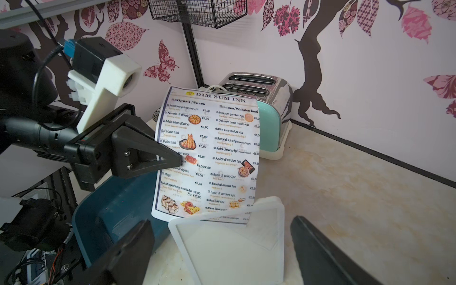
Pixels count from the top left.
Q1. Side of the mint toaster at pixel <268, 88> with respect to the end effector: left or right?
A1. right

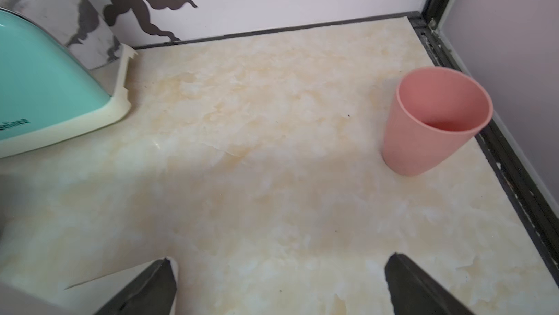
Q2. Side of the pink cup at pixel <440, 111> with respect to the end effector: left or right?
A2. right

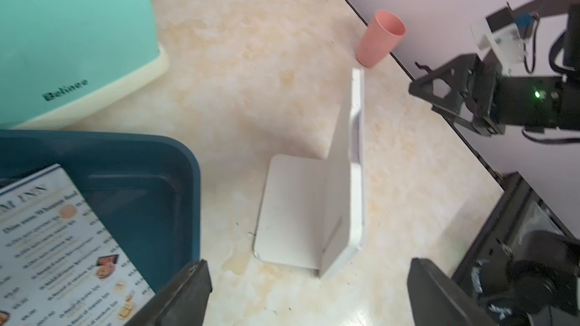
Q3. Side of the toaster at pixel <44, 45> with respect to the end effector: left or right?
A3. left

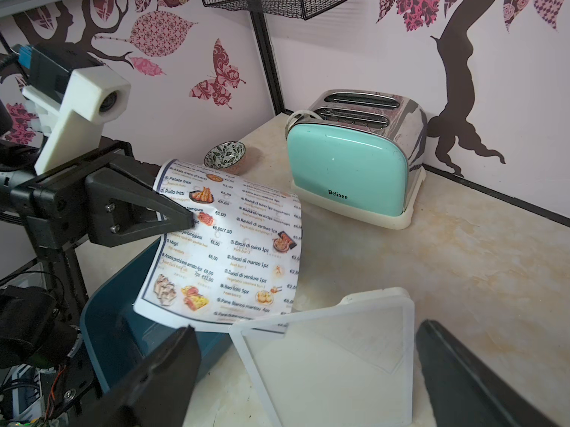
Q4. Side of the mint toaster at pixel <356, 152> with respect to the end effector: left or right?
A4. right

